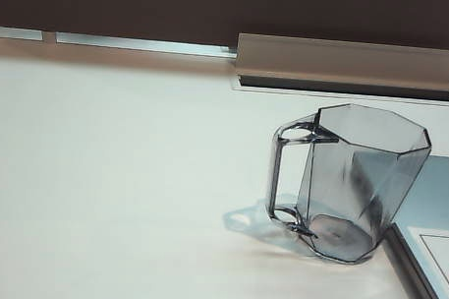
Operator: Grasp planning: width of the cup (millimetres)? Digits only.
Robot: 100
